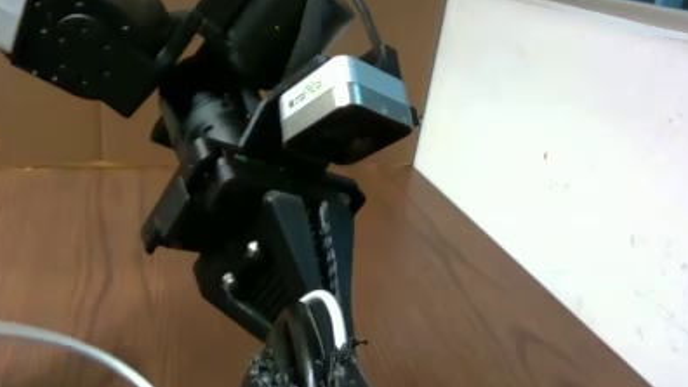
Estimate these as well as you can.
Operator: Looking at this photo, what's the depth of the point at column 487, row 375?
Robot: 624 mm.
Operator: What is the depth value of the point at column 119, row 238?
Robot: 761 mm.
Operator: How far away from the viewer does the point at column 476, row 96 sit?
Robot: 960 mm.
